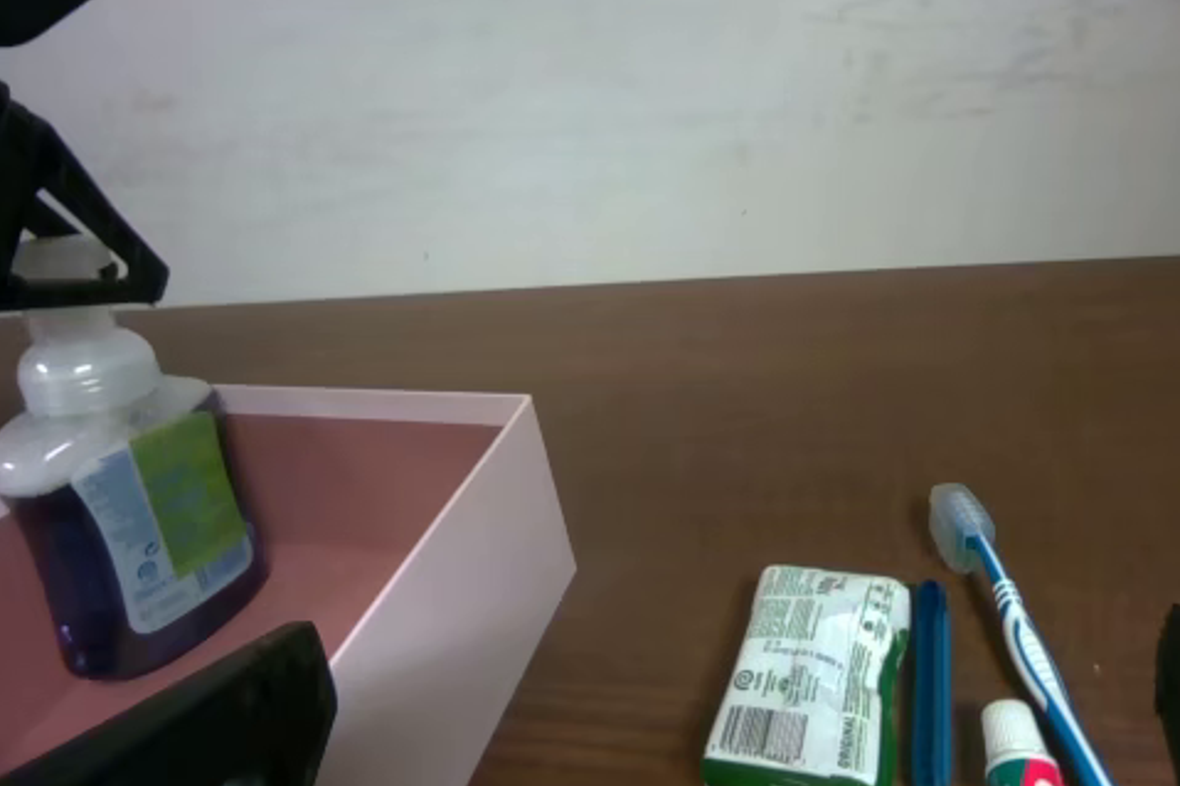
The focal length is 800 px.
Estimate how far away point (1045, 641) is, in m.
0.297
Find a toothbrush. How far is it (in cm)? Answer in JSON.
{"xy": [957, 523], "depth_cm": 32.8}
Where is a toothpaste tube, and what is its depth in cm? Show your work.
Location: (1023, 769)
Edge pixels: (987, 772), (1048, 755)
Size in pixels = √((1048 - 987)² + (772 - 755)²) = 63 px
Physical size ≈ 1.9 cm
Depth = focal length · physical size / size in pixels = 800 · 1.9 / 63 = 24.1 cm
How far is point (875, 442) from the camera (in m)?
0.421
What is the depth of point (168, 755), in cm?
6.5
